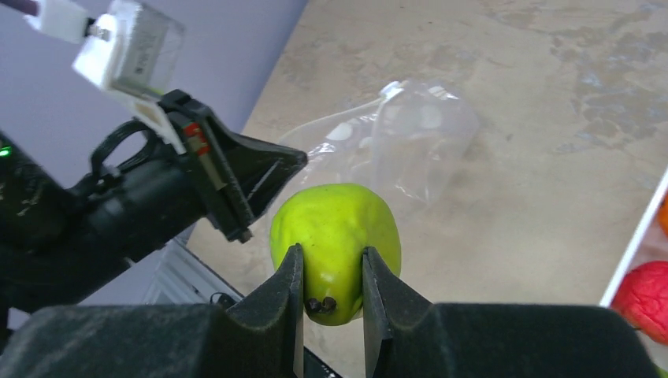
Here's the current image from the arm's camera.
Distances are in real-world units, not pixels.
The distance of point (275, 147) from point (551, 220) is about 315 millimetres.
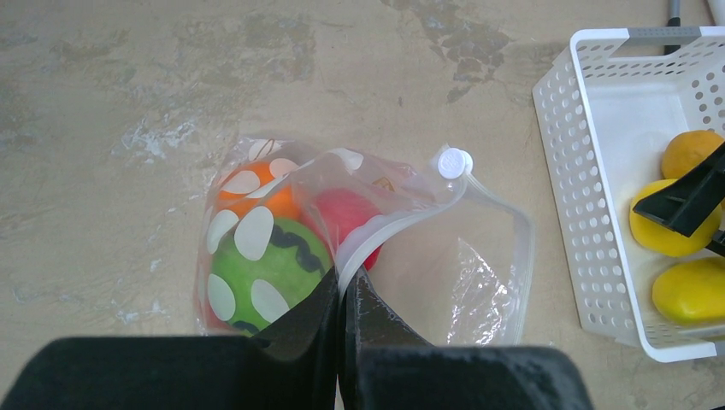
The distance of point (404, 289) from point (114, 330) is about 261 millimetres.
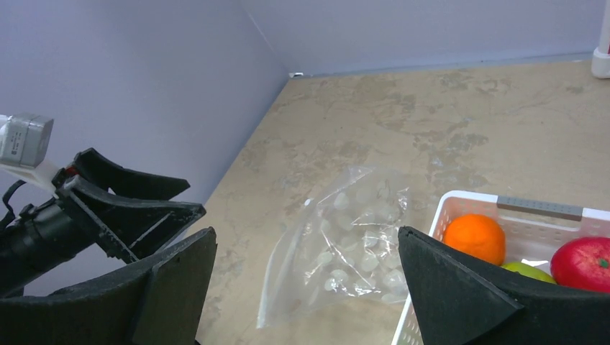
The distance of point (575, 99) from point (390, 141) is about 297 millimetres.
